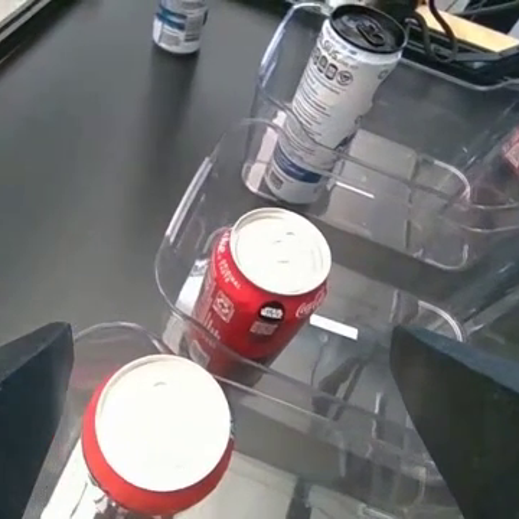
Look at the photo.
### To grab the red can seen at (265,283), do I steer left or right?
right

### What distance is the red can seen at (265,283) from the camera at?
approx. 23.3 centimeters

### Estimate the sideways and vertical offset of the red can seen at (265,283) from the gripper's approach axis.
2.4 centimeters right / 3.3 centimeters down

